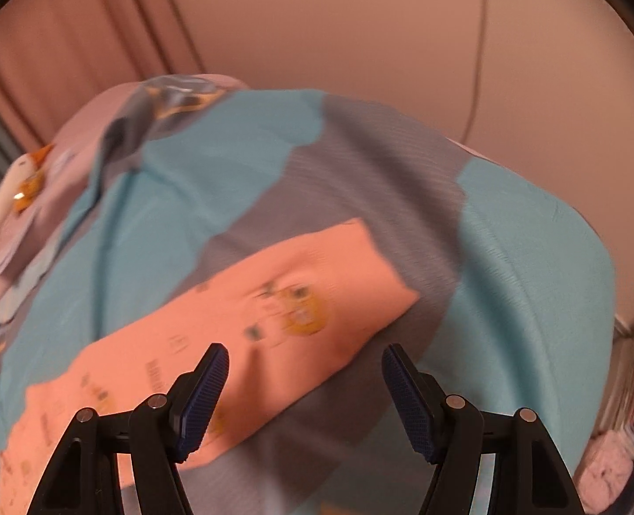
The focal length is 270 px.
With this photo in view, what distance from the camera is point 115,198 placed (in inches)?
10.95

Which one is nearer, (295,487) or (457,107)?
(295,487)

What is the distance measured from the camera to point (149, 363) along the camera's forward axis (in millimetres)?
155

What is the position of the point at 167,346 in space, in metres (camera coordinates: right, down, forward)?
(-0.104, 0.060, 0.160)

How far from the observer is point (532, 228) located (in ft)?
0.55

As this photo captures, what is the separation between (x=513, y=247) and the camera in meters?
0.16

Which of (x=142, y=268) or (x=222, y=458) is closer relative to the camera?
(x=222, y=458)

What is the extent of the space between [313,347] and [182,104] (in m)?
0.46

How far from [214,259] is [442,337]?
0.545ft

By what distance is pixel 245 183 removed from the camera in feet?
0.77

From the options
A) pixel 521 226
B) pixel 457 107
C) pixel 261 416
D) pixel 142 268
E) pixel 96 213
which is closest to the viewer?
pixel 261 416

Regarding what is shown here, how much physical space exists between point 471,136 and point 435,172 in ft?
1.99

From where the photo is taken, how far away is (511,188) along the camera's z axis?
7.60 inches

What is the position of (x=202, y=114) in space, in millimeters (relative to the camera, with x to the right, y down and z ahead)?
(-185, -242, 377)

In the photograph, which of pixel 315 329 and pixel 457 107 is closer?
pixel 315 329

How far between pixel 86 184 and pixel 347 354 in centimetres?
49.8

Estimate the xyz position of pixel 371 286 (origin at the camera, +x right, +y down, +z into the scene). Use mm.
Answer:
(33, 17, 158)

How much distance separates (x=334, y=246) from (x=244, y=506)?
17.1 cm

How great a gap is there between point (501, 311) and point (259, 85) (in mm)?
1157

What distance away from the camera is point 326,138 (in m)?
0.23

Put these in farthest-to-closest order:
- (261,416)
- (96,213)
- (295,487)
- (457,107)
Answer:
(457,107) → (96,213) → (261,416) → (295,487)

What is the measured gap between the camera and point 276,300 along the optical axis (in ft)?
0.53

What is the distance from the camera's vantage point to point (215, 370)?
0.09 metres
